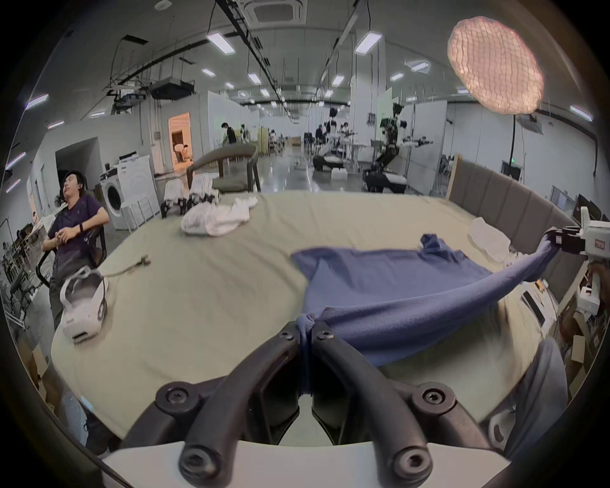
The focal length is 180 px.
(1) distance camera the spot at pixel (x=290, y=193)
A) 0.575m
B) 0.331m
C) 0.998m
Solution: C) 0.998m
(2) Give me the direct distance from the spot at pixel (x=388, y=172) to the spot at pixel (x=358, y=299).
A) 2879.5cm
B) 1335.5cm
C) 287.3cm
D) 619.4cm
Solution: C) 287.3cm
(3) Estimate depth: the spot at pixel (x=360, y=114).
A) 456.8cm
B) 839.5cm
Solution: A) 456.8cm
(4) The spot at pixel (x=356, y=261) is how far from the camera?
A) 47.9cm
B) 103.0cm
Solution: A) 47.9cm
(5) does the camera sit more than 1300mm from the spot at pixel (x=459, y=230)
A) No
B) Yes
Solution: A) No
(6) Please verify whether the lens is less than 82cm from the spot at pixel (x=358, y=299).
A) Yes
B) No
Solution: A) Yes
